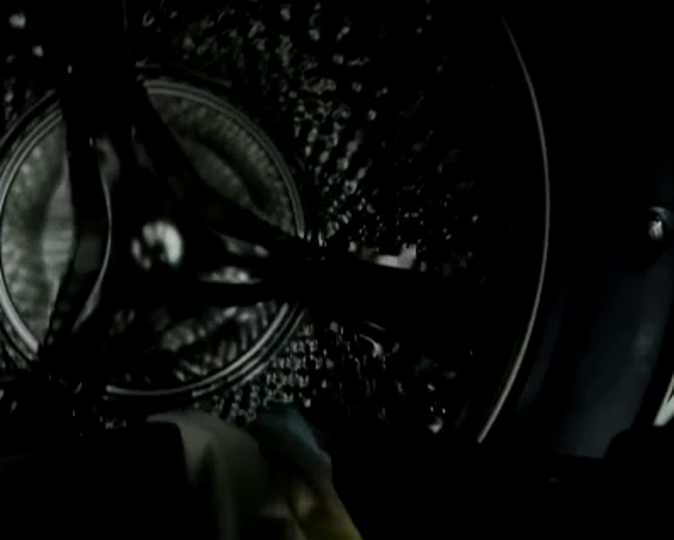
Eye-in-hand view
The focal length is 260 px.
Between the spot at (67, 279) and the spot at (269, 201), the greater distance from the camera belongs to the spot at (269, 201).
The camera sees the spot at (335, 185) at a depth of 39 cm.
In the real scene, the spot at (335, 185) and the spot at (224, 172) are separated by 17 cm, point to point.
The estimated distance from the spot at (313, 240) to the spot at (269, 201) is 10 cm.
Checking the spot at (72, 241) against the spot at (313, 240), the one with less depth is the spot at (72, 241).
